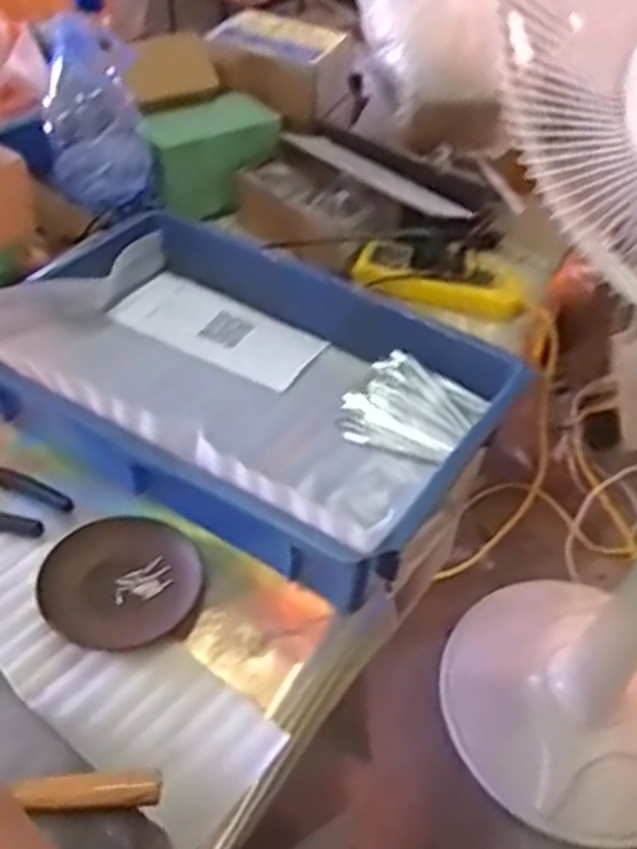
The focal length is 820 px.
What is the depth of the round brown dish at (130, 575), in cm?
61.0
